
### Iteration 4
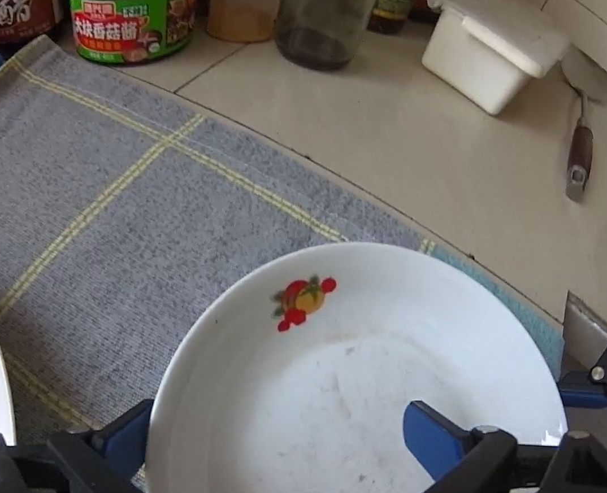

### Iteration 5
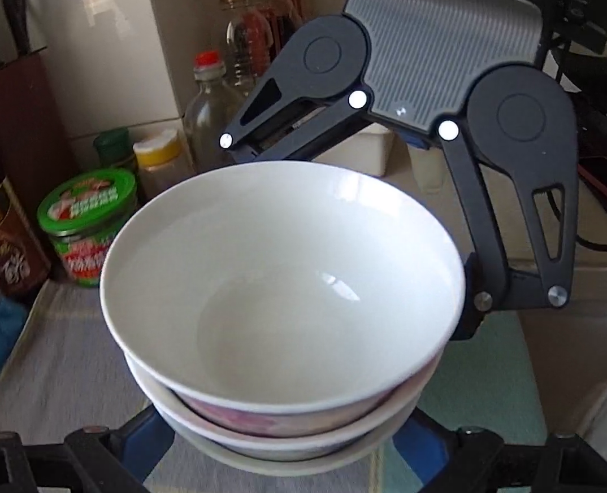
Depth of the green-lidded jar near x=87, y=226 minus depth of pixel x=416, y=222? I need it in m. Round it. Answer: 0.20
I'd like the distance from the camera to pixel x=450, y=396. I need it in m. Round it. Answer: 0.23
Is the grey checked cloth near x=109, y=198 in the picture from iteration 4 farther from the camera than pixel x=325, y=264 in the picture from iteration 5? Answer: yes
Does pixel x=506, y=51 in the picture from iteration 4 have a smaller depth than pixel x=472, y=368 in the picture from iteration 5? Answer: no
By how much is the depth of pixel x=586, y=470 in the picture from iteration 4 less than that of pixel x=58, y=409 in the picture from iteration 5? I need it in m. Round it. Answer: 0.19
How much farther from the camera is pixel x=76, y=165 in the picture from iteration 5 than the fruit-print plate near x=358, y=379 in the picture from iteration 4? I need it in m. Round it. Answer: 0.28
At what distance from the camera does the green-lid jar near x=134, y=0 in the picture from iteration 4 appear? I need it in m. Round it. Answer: 0.23
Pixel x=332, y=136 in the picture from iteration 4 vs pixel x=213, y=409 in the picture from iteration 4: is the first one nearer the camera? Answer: no
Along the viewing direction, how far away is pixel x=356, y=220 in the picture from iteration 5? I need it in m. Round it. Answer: 0.15
